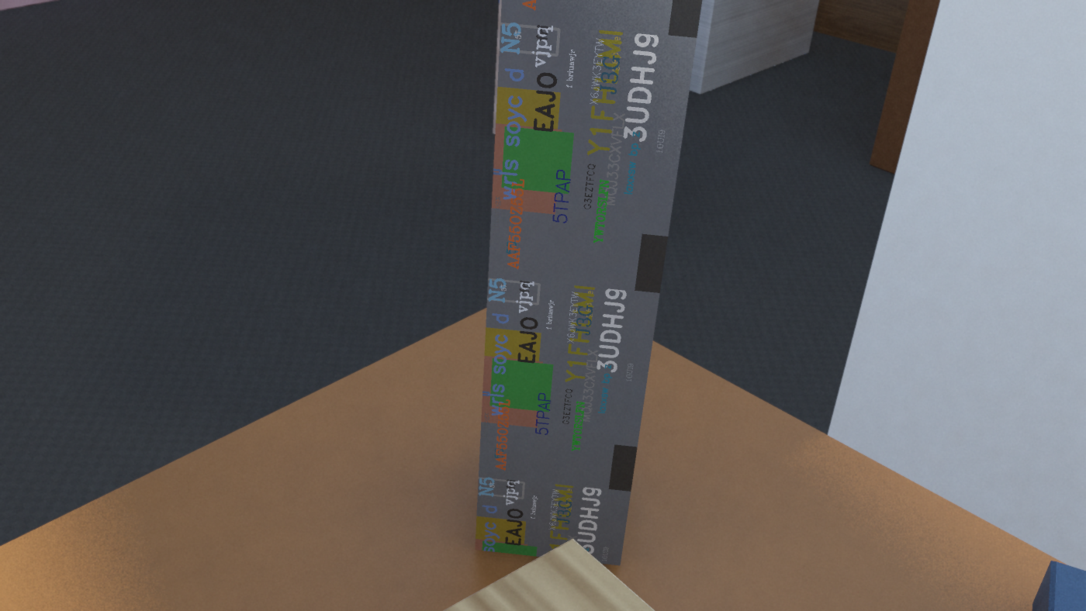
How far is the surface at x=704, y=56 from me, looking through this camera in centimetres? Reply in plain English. I'd say 256.1 cm.
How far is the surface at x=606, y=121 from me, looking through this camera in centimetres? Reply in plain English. I'd say 23.6 cm.
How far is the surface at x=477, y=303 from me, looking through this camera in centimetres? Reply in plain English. I'd say 177.3 cm.
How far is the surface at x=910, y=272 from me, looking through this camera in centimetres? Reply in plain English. I'd say 70.2 cm.
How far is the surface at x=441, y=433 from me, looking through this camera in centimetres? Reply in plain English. I'd say 34.7 cm.
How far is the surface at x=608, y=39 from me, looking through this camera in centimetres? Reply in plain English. I'd say 22.6 cm.
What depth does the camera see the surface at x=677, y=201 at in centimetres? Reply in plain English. Somewhere near 213.1 cm.
